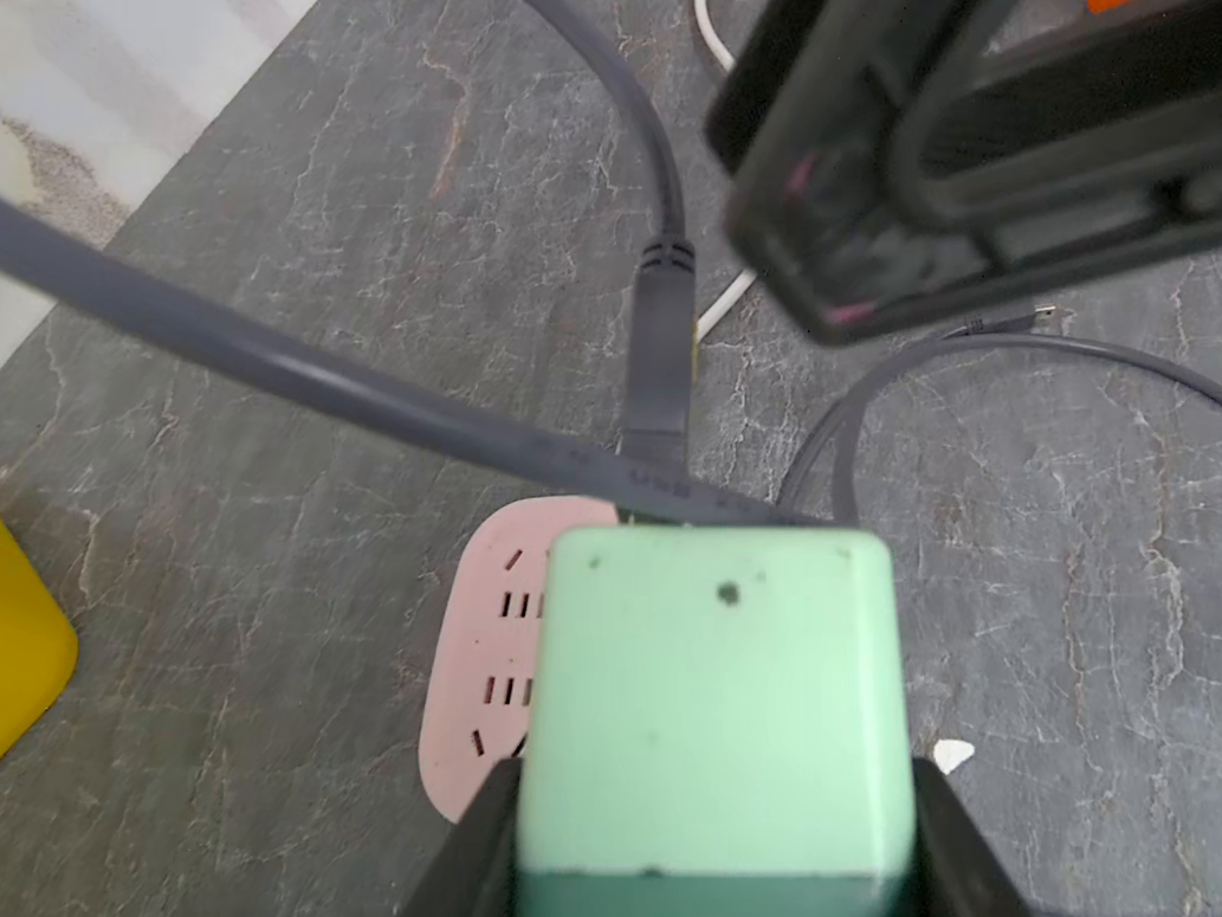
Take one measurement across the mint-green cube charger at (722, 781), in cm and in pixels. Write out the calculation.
Physical size ≈ 3.7 cm
Opposite edges: (522, 781), (910, 781)
Size in the image = 910 − 522 = 388 px
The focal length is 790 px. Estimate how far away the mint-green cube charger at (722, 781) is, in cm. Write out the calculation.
Depth = focal length × physical size ÷ size in the image = 790 × 3.7 ÷ 388 = 7.5 cm
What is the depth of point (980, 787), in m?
0.241
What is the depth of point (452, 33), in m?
0.479
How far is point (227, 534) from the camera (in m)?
0.327
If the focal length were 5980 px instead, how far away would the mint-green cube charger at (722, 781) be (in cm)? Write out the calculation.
Depth = focal length × physical size ÷ size in the image = 5980 × 3.7 ÷ 388 = 57.0 cm
